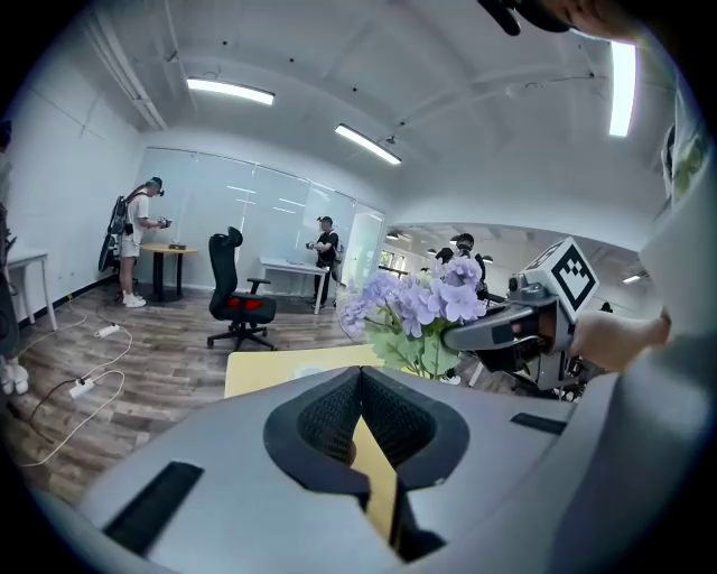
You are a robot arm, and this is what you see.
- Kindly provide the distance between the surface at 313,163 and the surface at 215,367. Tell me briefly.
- Looks like 4.00 m.
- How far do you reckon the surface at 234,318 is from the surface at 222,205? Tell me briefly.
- Looks like 2.63 m.
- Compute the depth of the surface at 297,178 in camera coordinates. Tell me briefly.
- About 3.17 m.
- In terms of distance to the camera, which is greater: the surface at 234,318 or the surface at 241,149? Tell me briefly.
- The surface at 241,149 is deeper.
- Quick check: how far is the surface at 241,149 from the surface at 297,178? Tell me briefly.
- Around 1.31 m, point to point.
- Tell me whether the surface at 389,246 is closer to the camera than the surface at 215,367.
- no
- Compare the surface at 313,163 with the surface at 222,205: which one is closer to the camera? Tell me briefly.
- It's the surface at 222,205.
